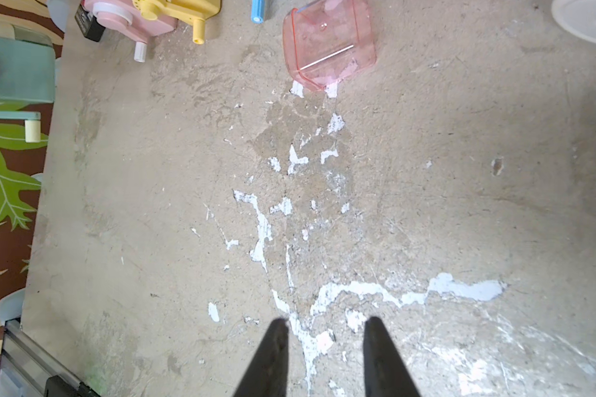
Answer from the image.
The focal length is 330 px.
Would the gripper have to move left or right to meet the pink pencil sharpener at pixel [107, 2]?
Left.
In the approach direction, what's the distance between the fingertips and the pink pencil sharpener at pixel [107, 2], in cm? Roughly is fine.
29 cm.
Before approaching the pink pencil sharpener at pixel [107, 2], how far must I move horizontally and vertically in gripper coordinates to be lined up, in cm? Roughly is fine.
Left 22 cm, then up 7 cm.
